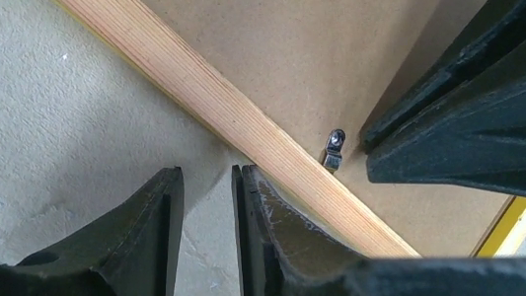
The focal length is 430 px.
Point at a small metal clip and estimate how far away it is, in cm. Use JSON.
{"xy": [332, 160], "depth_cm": 16.5}
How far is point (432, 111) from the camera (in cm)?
13.7
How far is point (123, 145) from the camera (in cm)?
14.2
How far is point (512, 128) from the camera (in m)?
0.129
